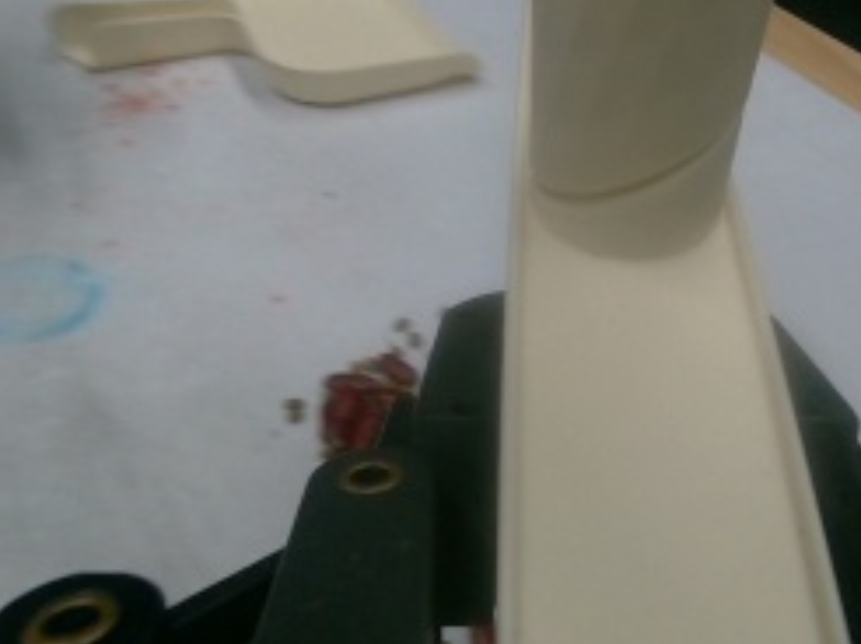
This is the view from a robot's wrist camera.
What is the longest dimension of the handle located at (x=117, y=33)?
1: 0.030 meters
2: 0.043 meters
3: 0.087 meters
4: 0.061 meters

3

What depth does the camera see the handle located at (x=117, y=33) at?
1: 0.216 meters
2: 0.359 meters
3: 0.130 meters
4: 0.079 meters

2

